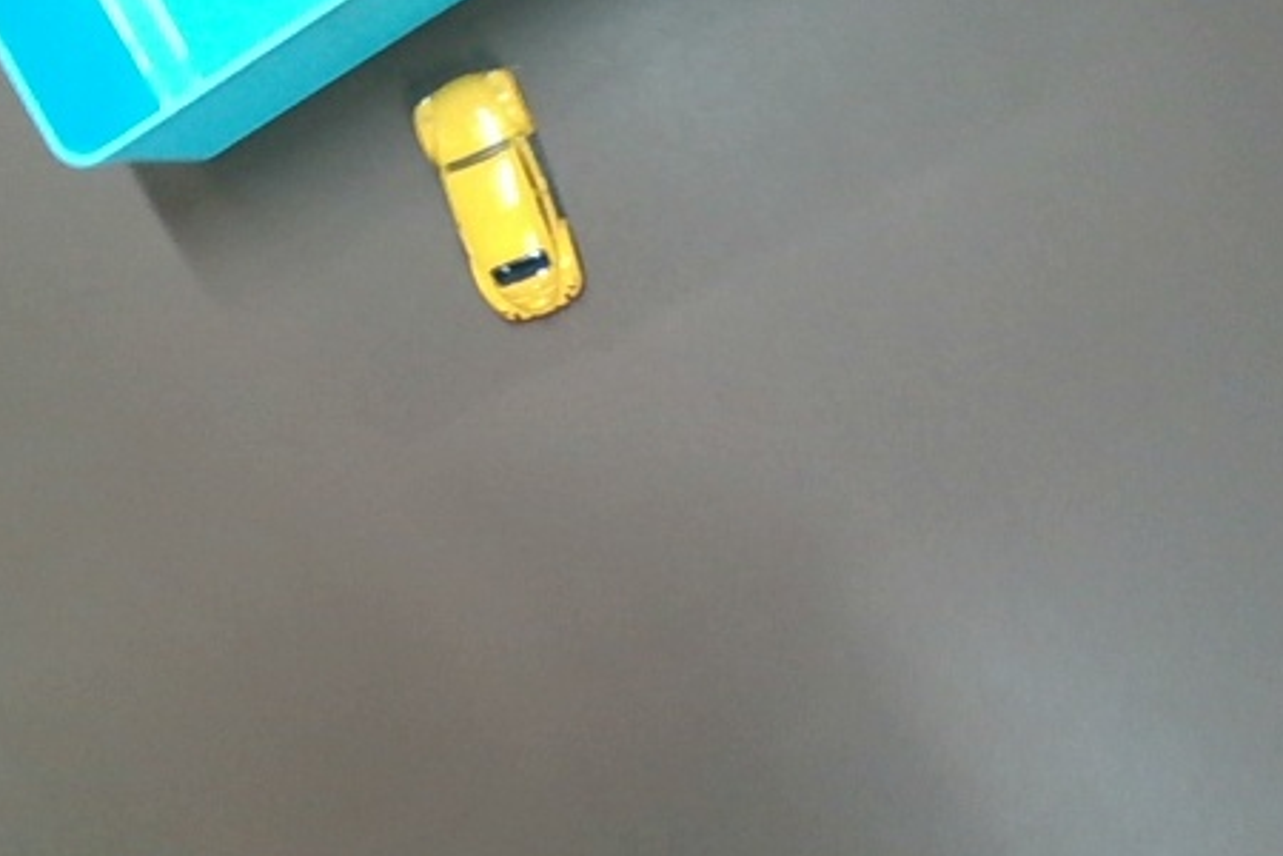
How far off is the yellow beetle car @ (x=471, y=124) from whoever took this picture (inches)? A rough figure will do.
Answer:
About 18 in.
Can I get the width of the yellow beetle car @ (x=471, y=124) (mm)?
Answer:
About 43 mm.
